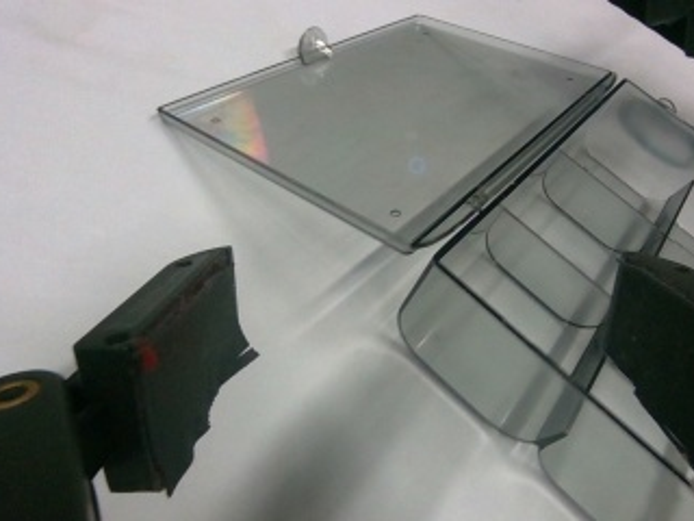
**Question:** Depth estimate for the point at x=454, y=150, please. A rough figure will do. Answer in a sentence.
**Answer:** Looking through the camera, the point at x=454, y=150 is about 9in away.

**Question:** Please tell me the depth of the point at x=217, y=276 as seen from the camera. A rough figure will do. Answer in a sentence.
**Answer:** The camera's distance to the point at x=217, y=276 comes out to 4in.

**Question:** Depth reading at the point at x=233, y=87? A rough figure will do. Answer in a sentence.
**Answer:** The point at x=233, y=87 has a depth from the camera of 9in.

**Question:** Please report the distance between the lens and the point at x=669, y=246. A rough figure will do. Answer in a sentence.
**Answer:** Relative to the camera, the point at x=669, y=246 sits at a depth of 9in.

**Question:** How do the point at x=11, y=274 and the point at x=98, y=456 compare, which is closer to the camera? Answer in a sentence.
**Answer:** For the point at x=11, y=274 versus the point at x=98, y=456, closer to the camera is the point at x=98, y=456.

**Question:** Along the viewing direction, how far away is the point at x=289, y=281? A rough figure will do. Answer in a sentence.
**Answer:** The image puts the point at x=289, y=281 at a depth of 7in.

